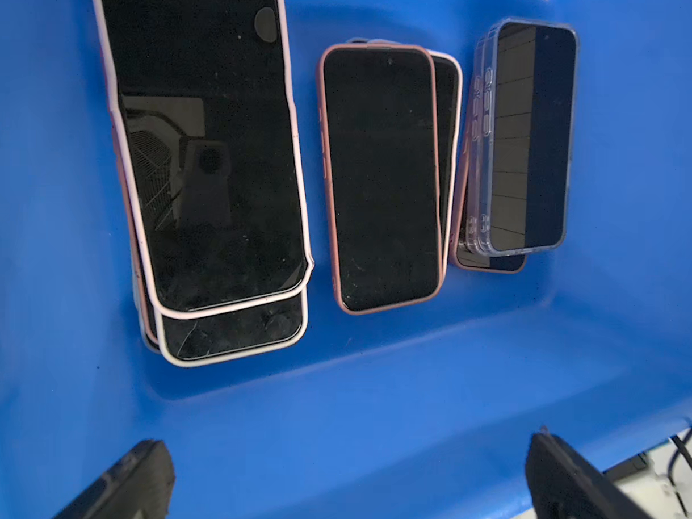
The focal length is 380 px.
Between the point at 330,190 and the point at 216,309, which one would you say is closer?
the point at 216,309

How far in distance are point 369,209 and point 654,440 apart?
0.676 feet

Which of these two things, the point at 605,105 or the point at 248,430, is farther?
the point at 605,105

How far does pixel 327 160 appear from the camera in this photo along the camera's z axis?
21.5 centimetres

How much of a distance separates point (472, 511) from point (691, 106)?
0.25 m

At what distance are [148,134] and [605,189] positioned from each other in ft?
0.99

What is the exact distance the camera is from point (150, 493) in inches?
3.48

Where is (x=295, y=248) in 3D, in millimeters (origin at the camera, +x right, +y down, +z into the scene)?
(-26, -6, 195)

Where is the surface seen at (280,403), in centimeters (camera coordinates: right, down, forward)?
(-4.1, 8.3, 24.1)

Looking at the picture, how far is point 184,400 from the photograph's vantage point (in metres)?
0.24

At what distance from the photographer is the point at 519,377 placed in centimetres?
26.7

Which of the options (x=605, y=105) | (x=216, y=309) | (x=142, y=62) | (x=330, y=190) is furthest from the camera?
(x=605, y=105)

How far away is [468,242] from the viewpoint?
0.28 meters

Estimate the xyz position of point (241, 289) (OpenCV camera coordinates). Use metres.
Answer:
(-0.051, 0.014, 0.188)

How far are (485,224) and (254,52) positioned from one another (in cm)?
18.5

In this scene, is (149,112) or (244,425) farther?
(244,425)

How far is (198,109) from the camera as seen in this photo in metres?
0.17

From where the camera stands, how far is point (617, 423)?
0.23 metres

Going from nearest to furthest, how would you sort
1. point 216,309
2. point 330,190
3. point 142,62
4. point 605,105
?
1. point 142,62
2. point 216,309
3. point 330,190
4. point 605,105

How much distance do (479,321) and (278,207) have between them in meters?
0.21

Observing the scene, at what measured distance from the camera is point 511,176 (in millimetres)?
269

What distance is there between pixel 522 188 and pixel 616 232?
77 millimetres

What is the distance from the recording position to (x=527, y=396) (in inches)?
9.88
